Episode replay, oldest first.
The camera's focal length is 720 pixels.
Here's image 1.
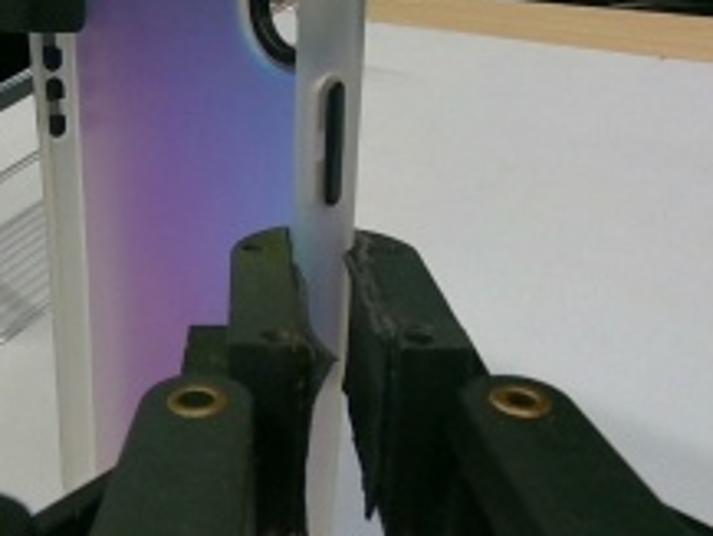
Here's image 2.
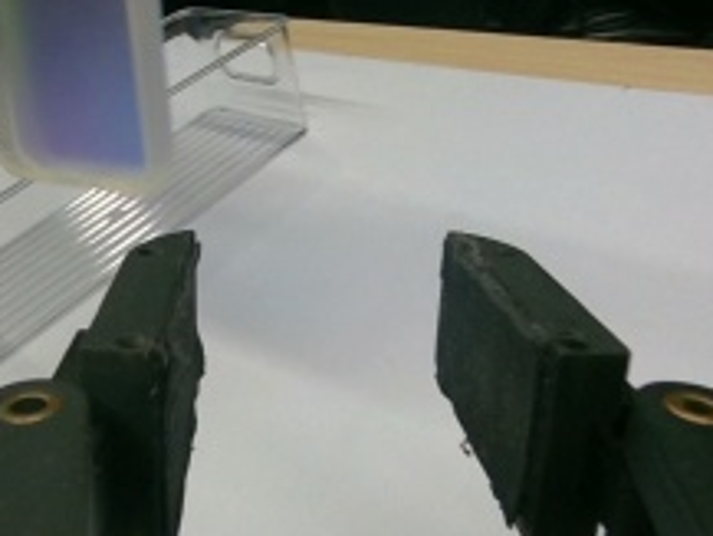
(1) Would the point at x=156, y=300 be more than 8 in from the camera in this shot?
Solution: no
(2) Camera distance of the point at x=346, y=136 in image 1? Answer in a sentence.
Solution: Relative to the camera, the point at x=346, y=136 in image 1 sits at a depth of 3.5 in.
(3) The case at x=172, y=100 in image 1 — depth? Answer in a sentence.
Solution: Relative to the camera, the case at x=172, y=100 in image 1 sits at a depth of 4.3 in.
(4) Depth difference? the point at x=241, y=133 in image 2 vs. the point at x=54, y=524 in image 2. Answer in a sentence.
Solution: The additional distance from the camera to the point at x=241, y=133 in image 2, beyond the point at x=54, y=524 in image 2, is 15.9 in.
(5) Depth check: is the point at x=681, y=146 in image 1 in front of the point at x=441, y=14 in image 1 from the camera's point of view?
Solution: yes
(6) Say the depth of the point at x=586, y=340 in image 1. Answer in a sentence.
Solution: The range from the camera to the point at x=586, y=340 in image 1 is 10.7 in.
